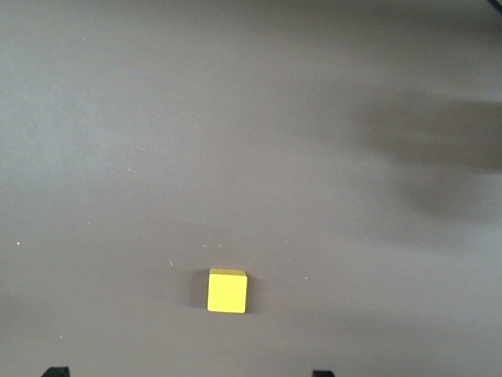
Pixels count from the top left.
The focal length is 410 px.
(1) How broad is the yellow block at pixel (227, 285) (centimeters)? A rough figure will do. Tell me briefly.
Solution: The yellow block at pixel (227, 285): about 5 cm.
